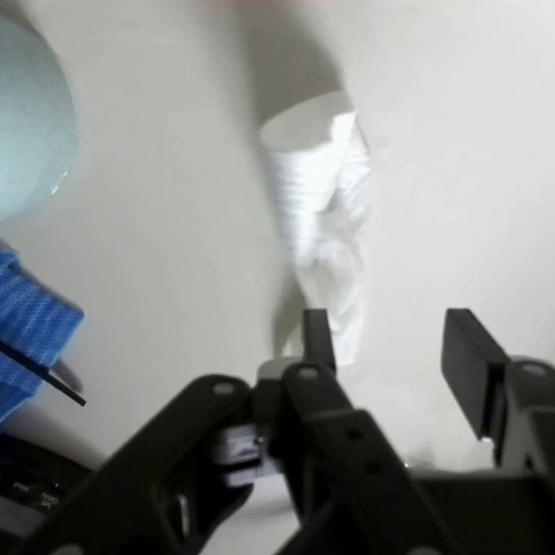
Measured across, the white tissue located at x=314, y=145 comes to 4 cm.
